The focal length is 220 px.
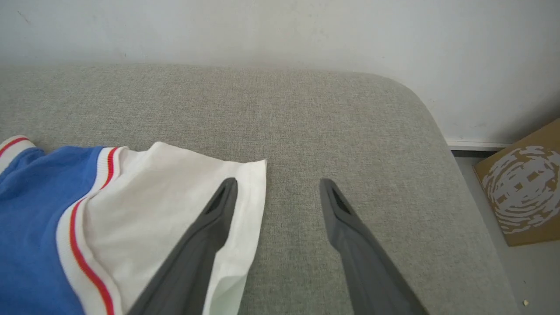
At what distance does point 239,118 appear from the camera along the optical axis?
223mm

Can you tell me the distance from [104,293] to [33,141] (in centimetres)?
16.2

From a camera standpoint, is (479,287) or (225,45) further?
(225,45)

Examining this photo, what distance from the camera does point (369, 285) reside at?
0.203 feet

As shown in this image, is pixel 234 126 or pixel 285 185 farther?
pixel 234 126

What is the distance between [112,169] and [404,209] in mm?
243

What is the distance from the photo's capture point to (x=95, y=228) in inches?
5.43

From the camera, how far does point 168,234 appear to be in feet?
0.485

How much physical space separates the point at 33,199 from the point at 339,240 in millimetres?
214

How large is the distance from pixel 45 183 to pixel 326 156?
0.754 feet

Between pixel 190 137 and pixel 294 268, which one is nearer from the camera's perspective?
pixel 294 268

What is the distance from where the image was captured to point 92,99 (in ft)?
0.716

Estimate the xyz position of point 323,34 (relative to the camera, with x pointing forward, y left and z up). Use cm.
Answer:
(33.1, -6.9, 18.7)

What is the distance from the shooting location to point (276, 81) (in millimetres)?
264

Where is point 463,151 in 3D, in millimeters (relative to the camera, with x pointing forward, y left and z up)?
(633, -555, 15)

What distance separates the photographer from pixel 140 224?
146 millimetres

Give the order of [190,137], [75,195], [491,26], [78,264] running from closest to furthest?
[78,264]
[75,195]
[190,137]
[491,26]

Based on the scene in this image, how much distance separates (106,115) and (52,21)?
25.6 centimetres

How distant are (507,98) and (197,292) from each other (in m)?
0.670

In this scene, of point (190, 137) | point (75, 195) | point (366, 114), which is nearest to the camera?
point (75, 195)

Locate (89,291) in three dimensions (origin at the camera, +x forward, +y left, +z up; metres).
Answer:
(0.122, 0.110, -0.079)

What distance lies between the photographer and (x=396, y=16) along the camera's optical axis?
12.00 inches

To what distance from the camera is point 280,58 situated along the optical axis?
36.8 cm
